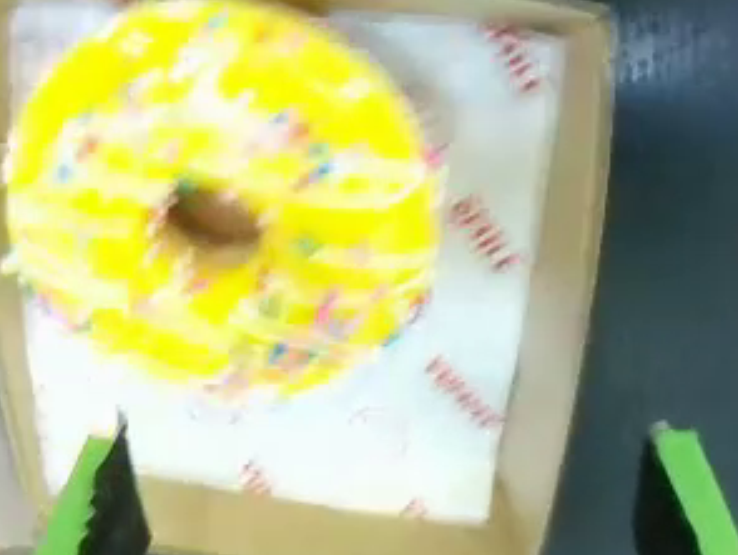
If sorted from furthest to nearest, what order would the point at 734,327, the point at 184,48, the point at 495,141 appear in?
1. the point at 734,327
2. the point at 495,141
3. the point at 184,48

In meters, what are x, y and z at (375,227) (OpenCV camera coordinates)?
(0.001, -0.010, 0.179)

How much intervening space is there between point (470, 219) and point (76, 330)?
0.092 meters

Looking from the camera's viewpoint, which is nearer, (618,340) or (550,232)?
(550,232)

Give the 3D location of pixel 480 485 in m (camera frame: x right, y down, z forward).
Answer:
(0.029, 0.055, 0.235)

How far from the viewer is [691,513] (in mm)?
109

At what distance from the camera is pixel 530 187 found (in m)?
0.197

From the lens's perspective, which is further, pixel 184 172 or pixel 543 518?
pixel 543 518

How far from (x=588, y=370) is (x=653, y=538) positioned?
112 mm

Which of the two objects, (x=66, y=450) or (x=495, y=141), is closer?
(x=495, y=141)

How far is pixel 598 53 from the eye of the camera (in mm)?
172

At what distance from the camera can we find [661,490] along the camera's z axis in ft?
0.392

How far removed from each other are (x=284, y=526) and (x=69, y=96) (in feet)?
0.410

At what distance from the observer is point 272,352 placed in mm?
194

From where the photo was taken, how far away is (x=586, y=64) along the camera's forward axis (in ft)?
0.577

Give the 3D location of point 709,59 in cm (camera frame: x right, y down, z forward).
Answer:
(7.7, -4.8, 19.1)

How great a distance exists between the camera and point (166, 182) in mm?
179

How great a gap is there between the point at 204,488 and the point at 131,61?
0.405 ft

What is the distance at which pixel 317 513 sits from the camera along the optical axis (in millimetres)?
238

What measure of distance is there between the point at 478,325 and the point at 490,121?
5.1cm

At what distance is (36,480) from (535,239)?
14.5 cm

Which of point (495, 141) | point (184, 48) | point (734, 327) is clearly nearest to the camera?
point (184, 48)

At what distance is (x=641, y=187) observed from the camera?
20.7cm
